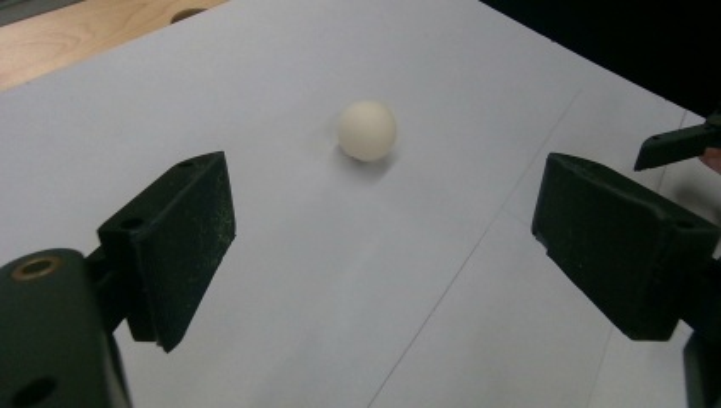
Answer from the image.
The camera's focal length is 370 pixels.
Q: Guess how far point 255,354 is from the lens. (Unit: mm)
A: Approximately 180 mm
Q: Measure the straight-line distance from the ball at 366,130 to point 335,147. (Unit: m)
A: Approximately 0.039 m
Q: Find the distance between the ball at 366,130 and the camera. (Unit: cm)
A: Approximately 23.1 cm
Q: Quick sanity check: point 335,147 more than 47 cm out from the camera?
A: No
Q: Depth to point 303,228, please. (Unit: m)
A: Approximately 0.222 m
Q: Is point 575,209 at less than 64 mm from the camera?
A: No
